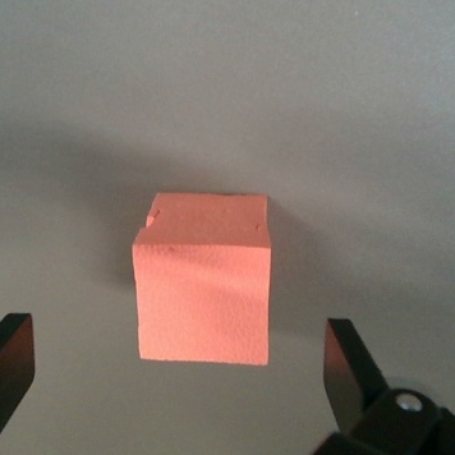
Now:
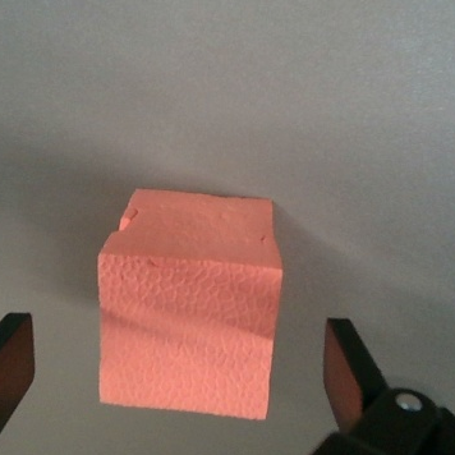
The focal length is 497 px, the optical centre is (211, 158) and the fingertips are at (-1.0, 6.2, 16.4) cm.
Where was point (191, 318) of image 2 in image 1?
[205, 289]
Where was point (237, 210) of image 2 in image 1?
[237, 205]
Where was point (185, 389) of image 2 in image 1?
[204, 344]
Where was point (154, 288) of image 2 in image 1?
[175, 268]
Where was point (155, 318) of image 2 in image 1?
[177, 291]
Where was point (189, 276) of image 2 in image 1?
[201, 258]
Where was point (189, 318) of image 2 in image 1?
[204, 290]
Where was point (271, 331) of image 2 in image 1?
[266, 296]
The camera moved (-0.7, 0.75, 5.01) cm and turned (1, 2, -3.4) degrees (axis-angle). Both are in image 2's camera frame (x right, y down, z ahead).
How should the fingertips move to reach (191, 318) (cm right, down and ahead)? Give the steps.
Same point in image 1: (205, 289)
Lens distortion: small
Without the rotation = (205, 289) rotated by (-1, -2, 3.4) degrees = (180, 297)
Disparity in y = 297 - 318 = -21 px
Pixels from centre = 297 - 158 = 139 px
Depth = (focal length × move down - pixels from centre × move ahead) / disparity = (497 × 0.75 - 139 × 5.01) / (-21) = (372.75 - 696.39) / (-21) = -323.64 / (-21) = 15.4 cm
Right of the camera = (x - centre x) × depth / focal length = (191 - 211) × 15.4 / 497 = -0.6 cm
Down from the camera = (y - centre y) × depth / focal length = (318 - 158) × 15.4 / 497 = 5.0 cm
From the fingertips = (right, down, depth) - fingertips = (-0.6, 5.0, 15.4) - (-1.0, 6.2, 16.4) = (0.4, -1.2, -1.0) cm
Between the fingers? maybe
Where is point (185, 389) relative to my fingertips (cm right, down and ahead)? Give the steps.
Same point in image 1: (204, 344)
Lens distortion: small
Without the rotation = (204, 344) rotated by (-1, -2, 3.4) degrees = (175, 353)
Disparity in y = 353 - 389 = -36 px
Pixels from centre = 353 - 158 = 195 px
Depth = (focal length × move down - pixels from centre × move ahead) / disparity = (497 × 0.75 - 195 × 5.01) / (-36) = (372.75 - 976.95) / (-36) = -604.2 / (-36) = 16.8 cm
Right of the camera = (x - centre x) × depth / focal length = (185 - 211) × 16.8 / 497 = -0.9 cm
Down from the camera = (y - centre y) × depth / focal length = (389 - 158) × 16.8 / 497 = 7.8 cm
From the fingertips = (right, down, depth) - fingertips = (-0.9, 7.8, 16.8) - (-1.0, 6.2, 16.4) = (0.1, 1.6, 0.4) cm
Between the fingers? maybe
